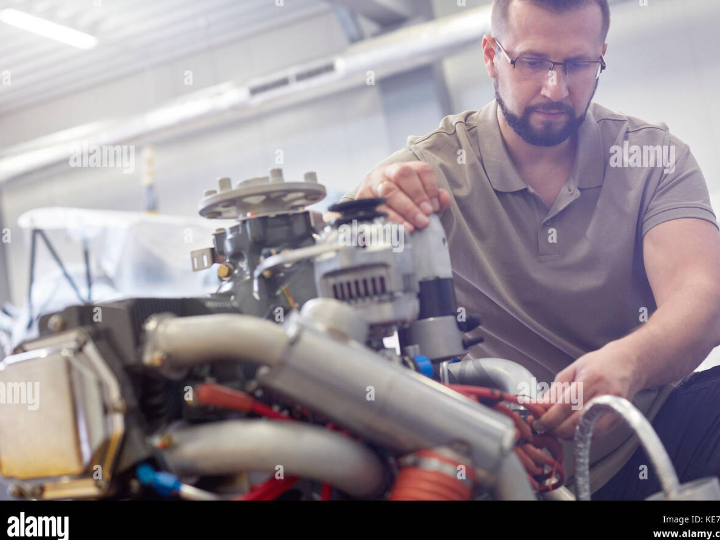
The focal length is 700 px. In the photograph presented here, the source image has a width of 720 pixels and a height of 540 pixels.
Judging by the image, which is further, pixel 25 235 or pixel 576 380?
pixel 25 235

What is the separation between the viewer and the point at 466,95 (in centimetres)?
470

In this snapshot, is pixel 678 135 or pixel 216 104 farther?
pixel 216 104

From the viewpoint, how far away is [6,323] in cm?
397

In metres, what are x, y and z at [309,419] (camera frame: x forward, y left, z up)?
(0.66, 0.05, -0.14)

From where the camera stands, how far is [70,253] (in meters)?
5.92

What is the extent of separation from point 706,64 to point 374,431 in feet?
13.5

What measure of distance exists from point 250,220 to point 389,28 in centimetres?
415

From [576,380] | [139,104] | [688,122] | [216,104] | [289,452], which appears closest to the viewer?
[289,452]

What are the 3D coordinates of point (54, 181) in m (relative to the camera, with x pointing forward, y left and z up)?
(6.42, 2.81, 0.81)

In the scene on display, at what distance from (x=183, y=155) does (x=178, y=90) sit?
0.54 metres

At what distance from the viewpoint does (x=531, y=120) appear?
51.1 inches

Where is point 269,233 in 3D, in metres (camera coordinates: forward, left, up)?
(0.82, 0.11, 0.04)

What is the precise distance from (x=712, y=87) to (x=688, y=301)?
3389mm

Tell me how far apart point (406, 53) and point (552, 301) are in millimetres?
3351

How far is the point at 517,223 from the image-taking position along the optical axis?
51.2 inches

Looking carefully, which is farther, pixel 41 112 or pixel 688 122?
pixel 41 112

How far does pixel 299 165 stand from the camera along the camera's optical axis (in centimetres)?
535

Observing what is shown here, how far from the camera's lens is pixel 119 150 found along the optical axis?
5.54 metres

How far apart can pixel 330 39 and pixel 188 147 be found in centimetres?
153

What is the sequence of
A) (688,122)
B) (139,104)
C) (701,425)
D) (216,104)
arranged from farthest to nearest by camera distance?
(139,104) > (216,104) > (688,122) > (701,425)

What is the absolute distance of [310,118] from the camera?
5.30m

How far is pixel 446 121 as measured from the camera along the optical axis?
4.87 ft
